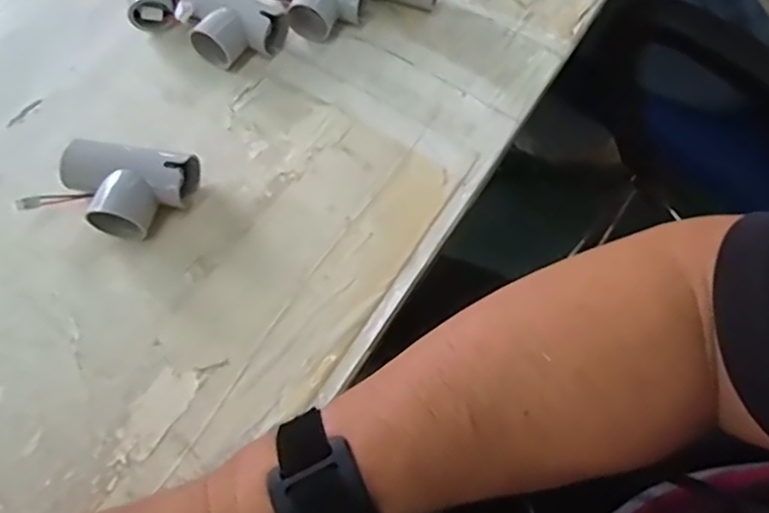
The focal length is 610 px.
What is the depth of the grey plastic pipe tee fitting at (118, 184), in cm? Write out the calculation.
Endpoints: (16, 202), (198, 160)
Actual span ≈ 11.7 cm
Apparent span = sqrt((198 - 16)^2 + (202 - 160)^2) = 187 px
Depth = focal length * actual span / apparent span = 610 * 11.7 / 187 = 38.2 cm
